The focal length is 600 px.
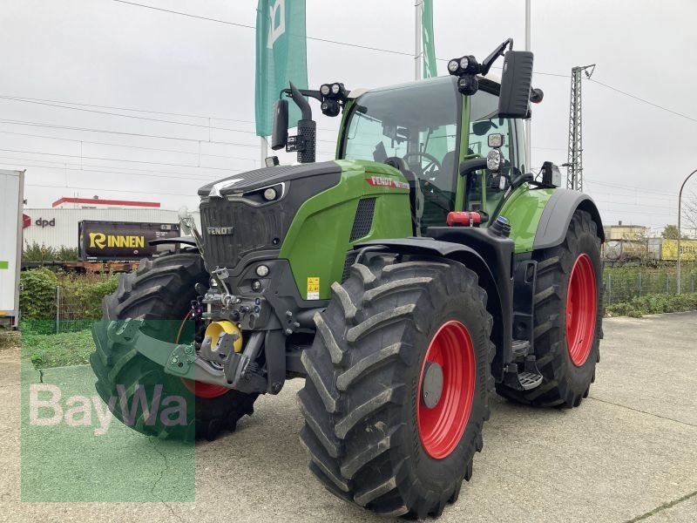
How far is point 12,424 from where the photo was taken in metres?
4.82

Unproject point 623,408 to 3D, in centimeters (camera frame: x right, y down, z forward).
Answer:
(251, 134, 547)

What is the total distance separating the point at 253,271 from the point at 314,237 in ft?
1.42

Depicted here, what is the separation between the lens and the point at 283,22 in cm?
1150

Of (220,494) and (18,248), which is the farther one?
(18,248)

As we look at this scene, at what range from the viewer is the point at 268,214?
3568 millimetres

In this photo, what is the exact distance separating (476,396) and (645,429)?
215 cm

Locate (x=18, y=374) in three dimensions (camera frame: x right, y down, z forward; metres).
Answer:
(-3.87, 1.32, 7.03)

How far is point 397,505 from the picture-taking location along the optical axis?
2.93 m

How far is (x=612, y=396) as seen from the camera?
5.94 metres

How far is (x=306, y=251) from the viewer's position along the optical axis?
3.66 m

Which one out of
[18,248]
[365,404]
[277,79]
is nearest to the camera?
[365,404]

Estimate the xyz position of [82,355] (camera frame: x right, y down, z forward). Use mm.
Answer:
(-3533, 1243, 7953)

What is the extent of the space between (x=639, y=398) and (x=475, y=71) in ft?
12.1

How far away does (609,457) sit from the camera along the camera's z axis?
416cm

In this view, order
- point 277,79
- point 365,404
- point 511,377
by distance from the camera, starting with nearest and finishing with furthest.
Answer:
1. point 365,404
2. point 511,377
3. point 277,79

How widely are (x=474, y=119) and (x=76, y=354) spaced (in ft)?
20.3

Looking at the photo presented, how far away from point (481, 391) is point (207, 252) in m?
1.90

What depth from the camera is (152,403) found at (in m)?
4.20

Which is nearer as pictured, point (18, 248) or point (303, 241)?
point (303, 241)

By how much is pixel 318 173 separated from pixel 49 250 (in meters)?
29.8

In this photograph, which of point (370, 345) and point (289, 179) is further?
point (289, 179)

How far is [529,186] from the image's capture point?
557cm
